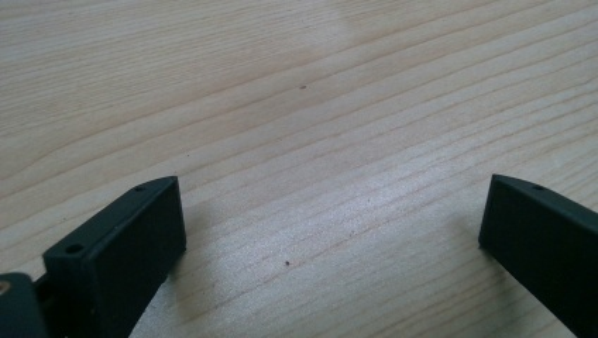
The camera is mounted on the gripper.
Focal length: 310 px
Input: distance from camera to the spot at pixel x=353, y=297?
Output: About 3.7 inches
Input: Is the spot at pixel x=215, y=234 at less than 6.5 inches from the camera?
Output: Yes
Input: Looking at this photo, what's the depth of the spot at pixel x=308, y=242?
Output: About 4.0 inches
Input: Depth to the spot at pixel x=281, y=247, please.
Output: About 4.0 inches
